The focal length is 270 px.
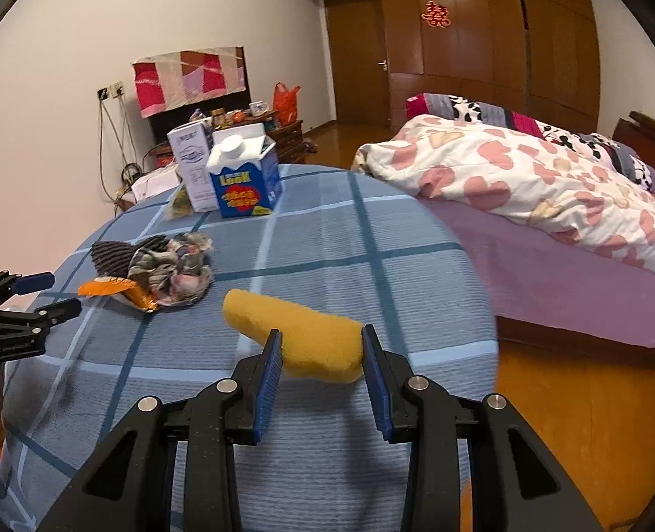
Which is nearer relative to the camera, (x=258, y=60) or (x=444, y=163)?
(x=444, y=163)

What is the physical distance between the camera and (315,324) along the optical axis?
0.397ft

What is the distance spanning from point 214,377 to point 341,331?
4.11 inches

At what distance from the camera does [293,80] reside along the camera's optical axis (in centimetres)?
254.4

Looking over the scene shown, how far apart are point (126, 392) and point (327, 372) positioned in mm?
165

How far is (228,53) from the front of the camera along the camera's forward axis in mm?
1383

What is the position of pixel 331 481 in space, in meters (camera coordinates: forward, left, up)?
(0.101, -0.003, -0.106)

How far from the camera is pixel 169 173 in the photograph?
0.99 m

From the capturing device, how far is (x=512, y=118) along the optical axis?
106.4cm

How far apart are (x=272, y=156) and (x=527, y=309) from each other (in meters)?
0.76

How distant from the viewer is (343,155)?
7.991ft

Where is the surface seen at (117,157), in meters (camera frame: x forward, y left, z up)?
(1.097, 1.193, 0.625)

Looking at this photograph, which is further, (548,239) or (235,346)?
(548,239)

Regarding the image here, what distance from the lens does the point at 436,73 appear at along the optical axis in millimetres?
2256

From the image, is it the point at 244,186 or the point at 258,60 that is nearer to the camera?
the point at 244,186

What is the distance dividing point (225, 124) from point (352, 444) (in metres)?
1.68

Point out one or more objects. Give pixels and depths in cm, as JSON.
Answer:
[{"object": "heart-print quilt", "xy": [540, 186], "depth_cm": 47.5}, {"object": "wrapper", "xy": [116, 289], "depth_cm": 19.6}, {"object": "yellow sponge", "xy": [295, 334], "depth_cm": 11.7}]

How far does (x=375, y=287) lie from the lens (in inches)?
8.09
